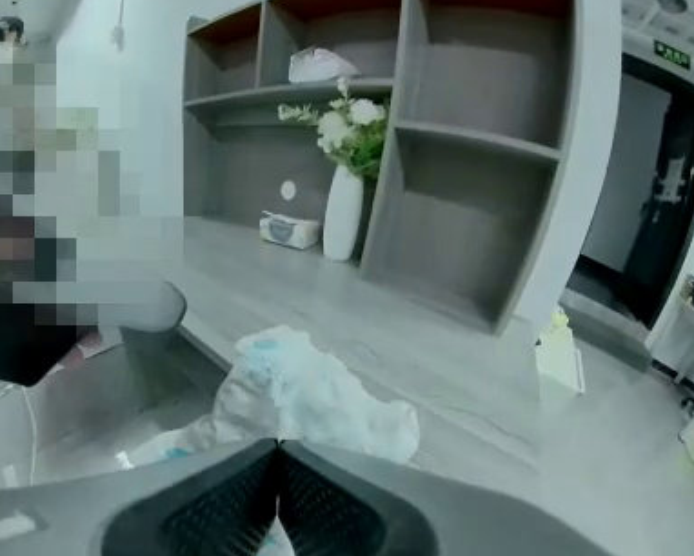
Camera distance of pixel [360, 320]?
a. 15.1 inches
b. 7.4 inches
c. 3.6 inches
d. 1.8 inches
a

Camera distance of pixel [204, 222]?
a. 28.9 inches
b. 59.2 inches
a

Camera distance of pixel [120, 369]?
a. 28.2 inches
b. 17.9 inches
a

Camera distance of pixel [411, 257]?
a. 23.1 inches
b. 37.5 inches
a

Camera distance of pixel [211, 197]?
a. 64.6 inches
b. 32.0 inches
b

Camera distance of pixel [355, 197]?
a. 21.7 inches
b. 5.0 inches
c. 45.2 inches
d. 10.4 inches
a

